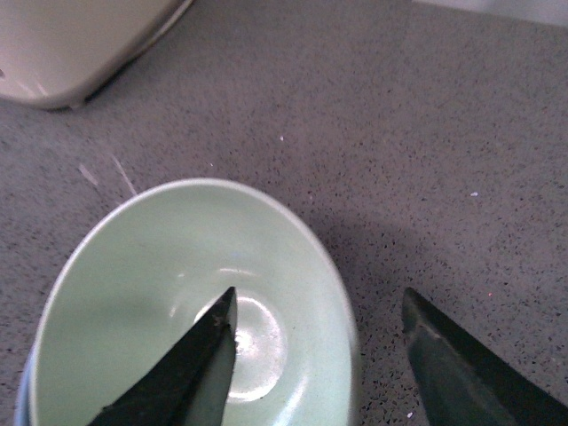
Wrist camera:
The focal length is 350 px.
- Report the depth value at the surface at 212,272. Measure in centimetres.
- The surface at 212,272 sits about 18.5cm away.
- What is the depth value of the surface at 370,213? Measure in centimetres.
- 23.6cm.
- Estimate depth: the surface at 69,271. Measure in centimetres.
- 14.6cm, roughly.
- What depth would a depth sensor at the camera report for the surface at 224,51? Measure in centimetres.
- About 33.3cm.
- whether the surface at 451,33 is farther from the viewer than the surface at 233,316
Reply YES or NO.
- YES
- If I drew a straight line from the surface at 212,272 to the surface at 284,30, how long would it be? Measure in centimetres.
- About 26.8cm, straight-line.
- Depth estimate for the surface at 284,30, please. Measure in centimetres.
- Roughly 34.5cm.
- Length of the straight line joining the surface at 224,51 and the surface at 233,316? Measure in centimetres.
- Estimated: 30.6cm.
